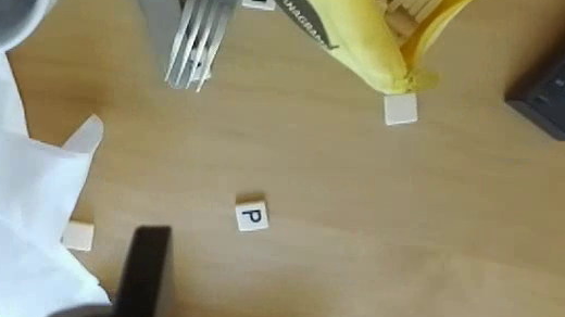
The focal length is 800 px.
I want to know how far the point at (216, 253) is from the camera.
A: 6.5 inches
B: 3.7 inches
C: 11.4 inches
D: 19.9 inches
D
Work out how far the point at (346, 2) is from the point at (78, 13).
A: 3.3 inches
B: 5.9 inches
B
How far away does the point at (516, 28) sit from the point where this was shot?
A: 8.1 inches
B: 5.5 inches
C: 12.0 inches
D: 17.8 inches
D
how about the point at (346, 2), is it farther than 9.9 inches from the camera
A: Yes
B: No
A
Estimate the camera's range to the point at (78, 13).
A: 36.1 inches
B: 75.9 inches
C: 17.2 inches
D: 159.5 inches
C
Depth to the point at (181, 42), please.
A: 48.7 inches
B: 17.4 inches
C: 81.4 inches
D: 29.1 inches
B
